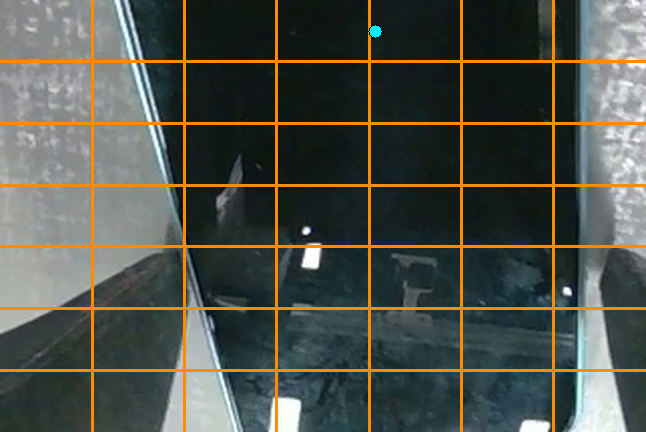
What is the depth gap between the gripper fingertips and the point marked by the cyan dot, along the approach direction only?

~1.7 centimetres

